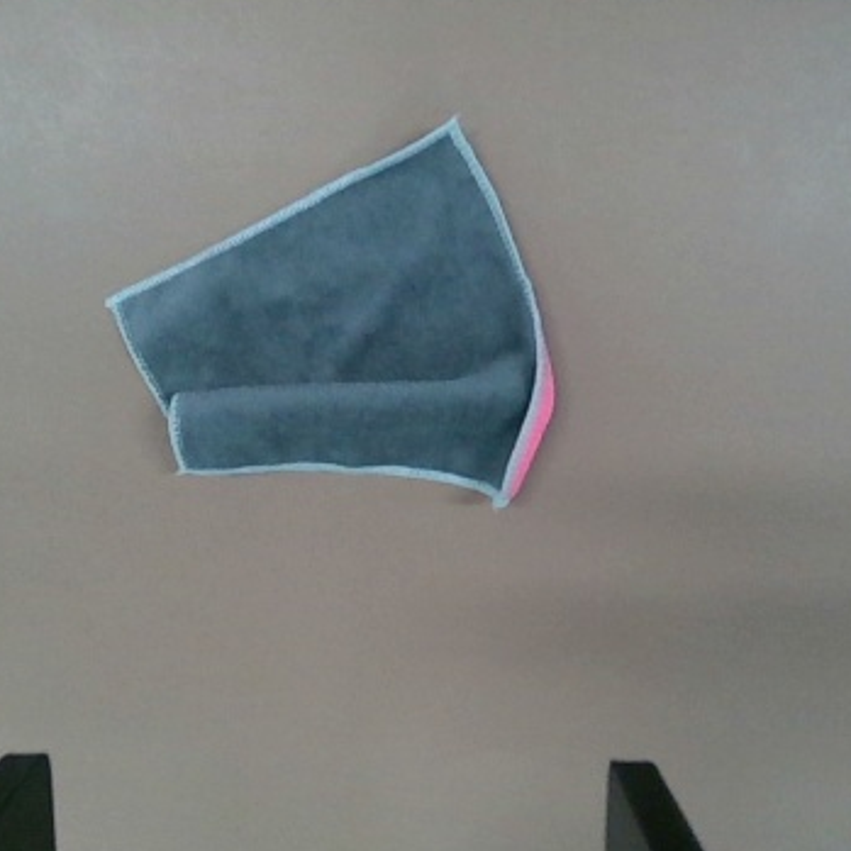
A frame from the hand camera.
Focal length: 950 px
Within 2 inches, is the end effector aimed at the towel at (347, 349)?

no

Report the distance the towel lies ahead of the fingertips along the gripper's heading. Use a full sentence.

Looking down the gripper's axis, the fingertips are behind the towel by 16.4 inches.

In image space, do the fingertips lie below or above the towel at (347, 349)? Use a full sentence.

In the image, the fingertips are below the towel at (347, 349).

